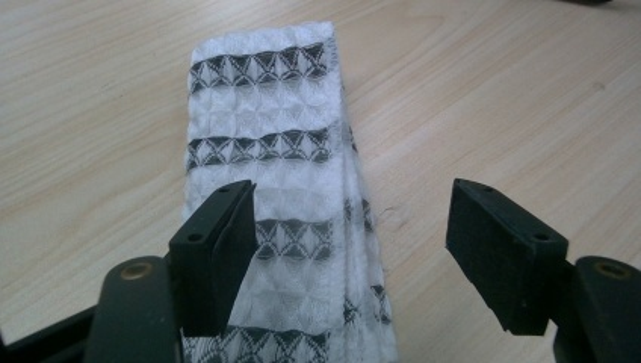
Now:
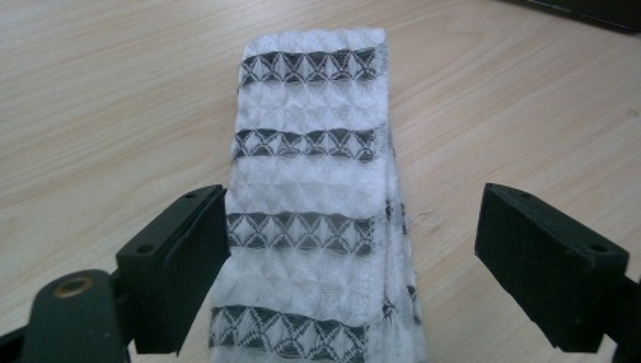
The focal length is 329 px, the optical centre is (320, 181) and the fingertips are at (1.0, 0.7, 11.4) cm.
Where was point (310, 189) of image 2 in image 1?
[265, 196]
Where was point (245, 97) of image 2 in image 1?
[195, 105]
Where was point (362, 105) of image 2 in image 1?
[314, 103]
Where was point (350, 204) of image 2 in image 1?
[307, 207]
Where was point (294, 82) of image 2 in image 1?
[244, 85]
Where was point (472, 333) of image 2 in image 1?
[445, 326]
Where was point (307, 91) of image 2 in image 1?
[258, 93]
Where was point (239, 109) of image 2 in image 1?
[190, 118]
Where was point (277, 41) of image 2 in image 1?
[223, 44]
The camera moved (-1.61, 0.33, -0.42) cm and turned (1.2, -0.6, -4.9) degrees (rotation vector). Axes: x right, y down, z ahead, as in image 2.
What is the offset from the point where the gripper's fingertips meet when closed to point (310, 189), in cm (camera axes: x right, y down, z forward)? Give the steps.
In image 1: (265, 196)
Lens distortion: small
With the camera's turn undone = (265, 196) rotated by (-1.2, 0.6, 4.9) degrees = (267, 198)
Parallax in x = 267 − 310 = -43 px
Pixels from centre = 267 − 320 = -53 px
Depth = (focal length × move right − pixels from centre × move ahead) / parallax = (329 × (-1.61) − (-53) × (-0.42)) / (-43) = (-529.69 − 22.26) / (-43) = -551.95 / (-43) = 12.8 cm
Right of the camera = (x − centre x) × depth / focal length = (310 − 320) × 12.8 / 329 = -0.4 cm
Down from the camera = (y − centre y) × depth / focal length = (189 − 181) × 12.8 / 329 = 0.3 cm
Offset = (right, down, depth) − fingertips = (-0.4, 0.3, 12.8) − (1.0, 0.7, 11.4) = (-1.4, -0.4, 1.4) cm
Is that point where the fingertips would close? no
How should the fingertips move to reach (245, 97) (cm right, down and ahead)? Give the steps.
In image 1: (195, 105)
Lens distortion: small
With the camera's turn undone = (195, 105) rotated by (-1.2, 0.6, 4.9) degrees = (206, 102)
Parallax in x = 206 − 245 = -39 px
Pixels from centre = 206 − 320 = -114 px
Depth = (focal length × move right − pixels from centre × move ahead) / parallax = (329 × (-1.61) − (-114) × (-0.42)) / (-39) = (-529.69 − 47.88) / (-39) = -577.57 / (-39) = 14.8 cm
Right of the camera = (x − centre x) × depth / focal length = (245 − 320) × 14.8 / 329 = -3.4 cm
Down from the camera = (y − centre y) × depth / focal length = (97 − 181) × 14.8 / 329 = -3.8 cm
Offset = (right, down, depth) − fingertips = (-3.4, -3.8, 14.8) − (1.0, 0.7, 11.4) = (-4.4, -4.5, 3.4) cm
Is that point where the fingertips would close? no
